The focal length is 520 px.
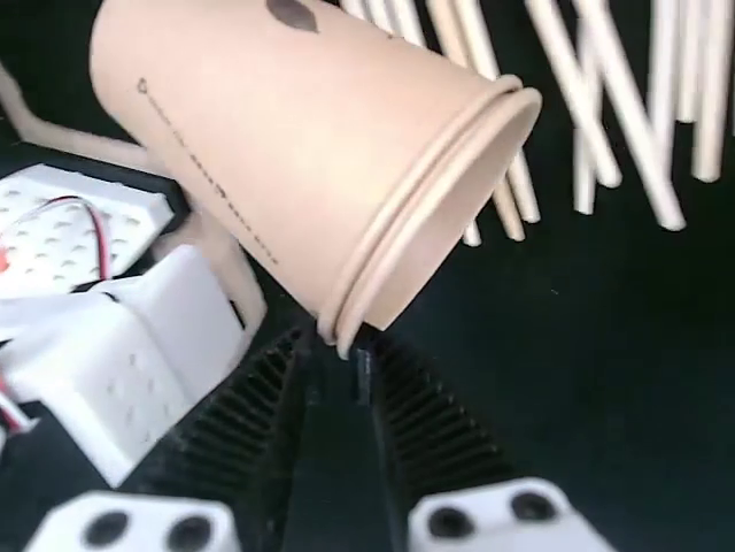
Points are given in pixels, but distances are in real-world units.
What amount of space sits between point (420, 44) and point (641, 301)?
0.126m

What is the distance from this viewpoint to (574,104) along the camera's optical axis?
16.6 cm

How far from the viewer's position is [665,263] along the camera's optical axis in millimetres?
190

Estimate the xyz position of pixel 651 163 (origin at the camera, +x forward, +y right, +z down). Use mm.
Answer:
(171, 95, -34)

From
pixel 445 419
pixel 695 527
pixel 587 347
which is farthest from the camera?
pixel 695 527

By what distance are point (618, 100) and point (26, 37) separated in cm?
19.1

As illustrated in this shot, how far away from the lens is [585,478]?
0.246 m

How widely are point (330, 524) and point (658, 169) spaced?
0.219m

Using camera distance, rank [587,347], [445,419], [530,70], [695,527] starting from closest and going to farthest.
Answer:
[445,419]
[530,70]
[587,347]
[695,527]

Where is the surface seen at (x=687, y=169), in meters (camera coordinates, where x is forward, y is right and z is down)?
(0.173, 0.108, -0.033)

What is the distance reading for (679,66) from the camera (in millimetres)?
158

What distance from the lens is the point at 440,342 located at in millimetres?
214

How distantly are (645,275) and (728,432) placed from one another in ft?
0.309

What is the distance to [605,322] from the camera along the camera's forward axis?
20.4 centimetres

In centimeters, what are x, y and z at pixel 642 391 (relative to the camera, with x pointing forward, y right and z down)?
(21.9, 11.8, 5.1)

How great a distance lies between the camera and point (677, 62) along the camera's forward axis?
0.516 ft

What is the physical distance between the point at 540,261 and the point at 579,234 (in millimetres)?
16

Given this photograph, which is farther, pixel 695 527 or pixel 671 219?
pixel 695 527

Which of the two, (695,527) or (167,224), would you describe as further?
(695,527)

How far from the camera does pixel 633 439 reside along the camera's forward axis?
232 millimetres

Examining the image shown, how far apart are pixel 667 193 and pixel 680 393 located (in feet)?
0.307

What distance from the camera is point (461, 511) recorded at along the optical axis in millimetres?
76

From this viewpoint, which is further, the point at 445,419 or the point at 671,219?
the point at 671,219
